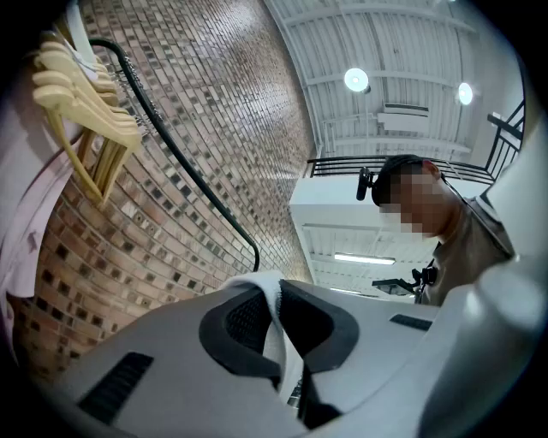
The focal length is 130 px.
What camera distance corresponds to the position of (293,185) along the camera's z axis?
6.207 feet

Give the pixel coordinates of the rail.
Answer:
[193, 170]

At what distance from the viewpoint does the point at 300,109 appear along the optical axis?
2.25 metres

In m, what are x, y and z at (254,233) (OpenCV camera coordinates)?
(-0.154, 0.144, 1.107)

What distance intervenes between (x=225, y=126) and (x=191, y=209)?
603 millimetres

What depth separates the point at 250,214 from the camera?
1.04 metres

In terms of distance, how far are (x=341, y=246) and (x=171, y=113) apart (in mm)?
3483

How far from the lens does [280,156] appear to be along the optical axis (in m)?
1.49

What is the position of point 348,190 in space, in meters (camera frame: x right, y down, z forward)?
(1.014, -0.360, 1.553)

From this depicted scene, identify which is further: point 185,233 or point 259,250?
point 259,250

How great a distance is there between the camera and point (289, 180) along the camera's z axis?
177.2 centimetres

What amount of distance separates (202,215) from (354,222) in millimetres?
1779

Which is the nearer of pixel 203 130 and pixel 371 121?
pixel 203 130

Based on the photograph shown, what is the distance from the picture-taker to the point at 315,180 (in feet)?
6.24

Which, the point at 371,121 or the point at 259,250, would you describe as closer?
the point at 259,250

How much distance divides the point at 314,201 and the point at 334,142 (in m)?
3.39

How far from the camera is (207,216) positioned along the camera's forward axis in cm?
69.9

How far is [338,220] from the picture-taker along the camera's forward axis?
5.479ft
